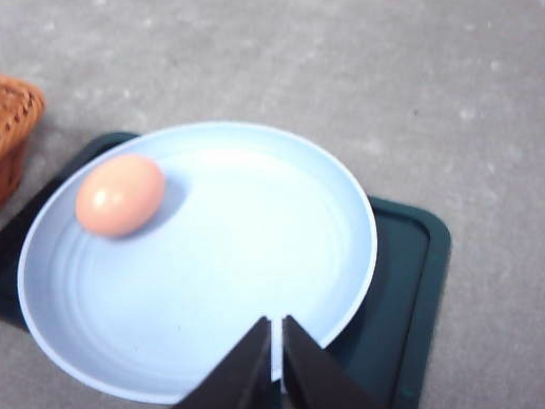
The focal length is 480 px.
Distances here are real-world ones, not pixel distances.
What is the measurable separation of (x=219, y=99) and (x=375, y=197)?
0.169m

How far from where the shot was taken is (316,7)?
51.8 centimetres

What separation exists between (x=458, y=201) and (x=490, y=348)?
10.7cm

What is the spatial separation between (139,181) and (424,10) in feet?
1.240

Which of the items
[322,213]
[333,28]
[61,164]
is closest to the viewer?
[322,213]

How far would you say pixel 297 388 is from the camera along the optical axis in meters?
0.087

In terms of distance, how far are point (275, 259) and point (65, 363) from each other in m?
0.123

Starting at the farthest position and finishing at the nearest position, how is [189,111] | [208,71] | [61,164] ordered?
1. [208,71]
2. [189,111]
3. [61,164]

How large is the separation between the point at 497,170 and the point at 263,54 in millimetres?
236

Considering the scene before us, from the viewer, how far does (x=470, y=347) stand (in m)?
0.253

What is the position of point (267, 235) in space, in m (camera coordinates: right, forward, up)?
(-0.003, 0.297, -0.020)

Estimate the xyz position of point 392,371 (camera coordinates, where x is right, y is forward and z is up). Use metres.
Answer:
(0.061, 0.241, -0.085)

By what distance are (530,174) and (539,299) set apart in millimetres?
107

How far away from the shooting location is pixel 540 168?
0.345m

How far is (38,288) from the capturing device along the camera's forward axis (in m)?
0.257

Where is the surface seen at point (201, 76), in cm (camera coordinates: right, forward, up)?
(-6.4, 43.5, 11.6)

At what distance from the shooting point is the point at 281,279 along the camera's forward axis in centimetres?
27.5

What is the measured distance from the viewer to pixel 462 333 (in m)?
0.259

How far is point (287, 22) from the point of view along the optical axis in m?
0.497

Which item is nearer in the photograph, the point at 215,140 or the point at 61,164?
the point at 215,140

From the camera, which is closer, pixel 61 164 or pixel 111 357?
pixel 111 357

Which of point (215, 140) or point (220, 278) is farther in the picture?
point (215, 140)

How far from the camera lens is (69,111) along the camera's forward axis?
0.404m
